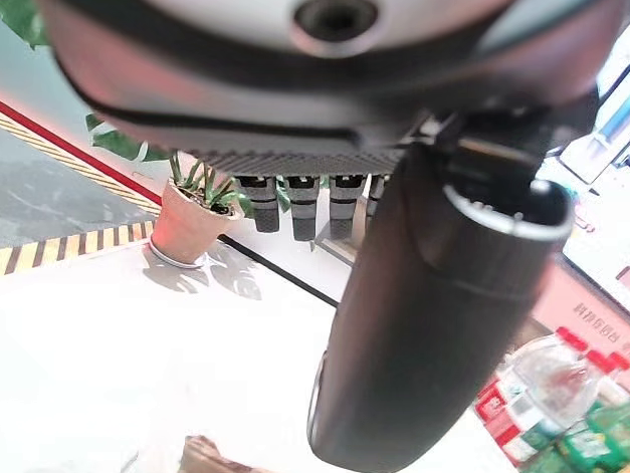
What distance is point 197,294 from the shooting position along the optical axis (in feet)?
3.37

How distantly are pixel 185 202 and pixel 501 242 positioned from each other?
1077 millimetres

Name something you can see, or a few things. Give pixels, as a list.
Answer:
- potted plant (193, 210)

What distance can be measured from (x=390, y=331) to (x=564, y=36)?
0.204 ft

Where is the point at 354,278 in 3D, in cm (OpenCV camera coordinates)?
(1.1, 1.2, 8.2)

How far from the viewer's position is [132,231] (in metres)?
1.12

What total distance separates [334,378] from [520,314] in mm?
57

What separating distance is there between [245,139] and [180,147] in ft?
0.05

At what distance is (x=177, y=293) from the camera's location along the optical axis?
38.60 inches

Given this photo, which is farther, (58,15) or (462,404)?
(462,404)

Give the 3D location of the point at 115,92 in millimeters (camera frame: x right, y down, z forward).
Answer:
(-34, -24, 55)

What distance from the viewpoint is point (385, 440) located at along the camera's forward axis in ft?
0.32

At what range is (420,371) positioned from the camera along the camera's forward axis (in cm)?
7.5

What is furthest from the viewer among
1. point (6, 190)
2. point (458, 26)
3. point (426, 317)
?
point (6, 190)

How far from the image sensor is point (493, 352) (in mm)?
69

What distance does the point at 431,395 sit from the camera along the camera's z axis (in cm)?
7.9

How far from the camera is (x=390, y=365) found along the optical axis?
0.08 m

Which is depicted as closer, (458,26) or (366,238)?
(458,26)
